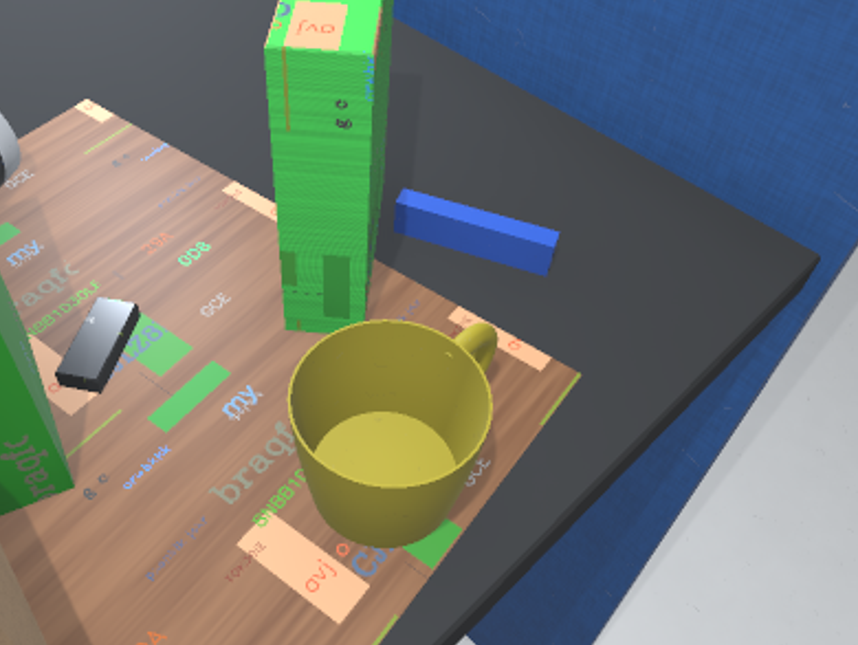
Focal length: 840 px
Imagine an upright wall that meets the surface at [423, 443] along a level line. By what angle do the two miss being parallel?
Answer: 90°
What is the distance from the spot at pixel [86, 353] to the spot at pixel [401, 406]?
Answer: 0.152 meters
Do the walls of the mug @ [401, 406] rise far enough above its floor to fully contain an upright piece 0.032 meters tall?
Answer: yes
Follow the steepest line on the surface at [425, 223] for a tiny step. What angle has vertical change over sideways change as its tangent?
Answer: 89°
